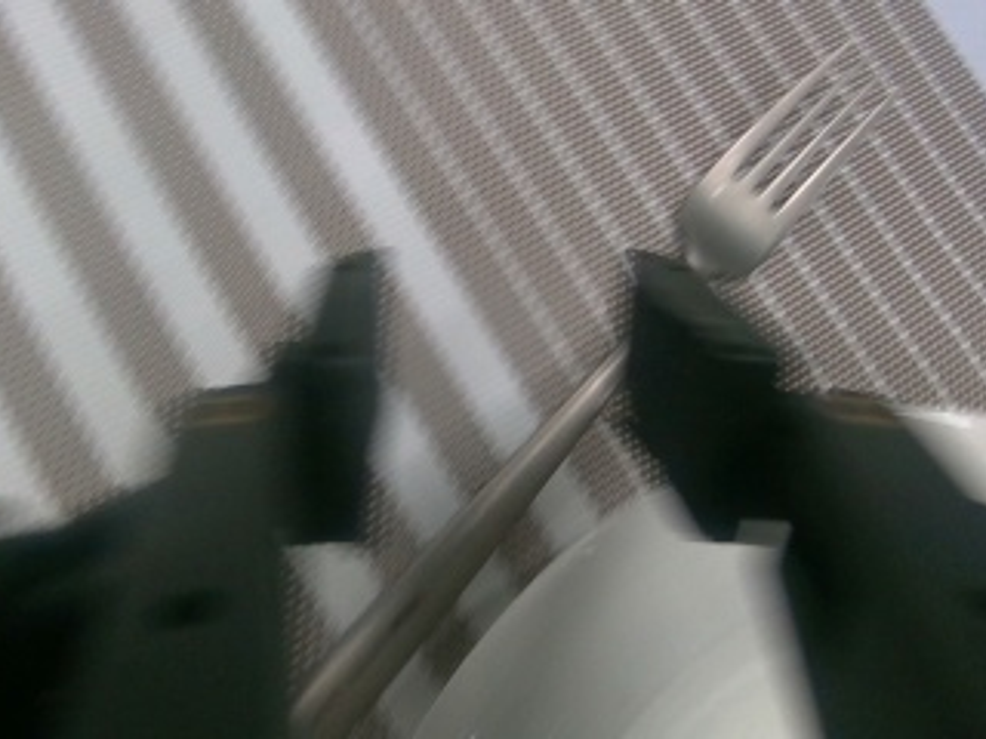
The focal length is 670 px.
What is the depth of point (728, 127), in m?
0.158
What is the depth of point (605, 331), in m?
0.144
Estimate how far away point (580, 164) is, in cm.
15.0
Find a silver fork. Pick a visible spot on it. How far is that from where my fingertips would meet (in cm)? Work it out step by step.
Where the fingertips would meet: pixel (492, 340), depth ≈ 10.8 cm
Silver fork: pixel (741, 214), depth ≈ 15.3 cm
Ahead = object depth − fingertip depth = 15.3 − 10.8 = 4.5 cm
Right of the fingertips ≈ 5.9 cm
Down from the fingertips ≈ -3.1 cm
Total distance = √(ahead² + right² + down²) = √(4.5² + 5.9² + (-3.1)²) = 8.0 cm
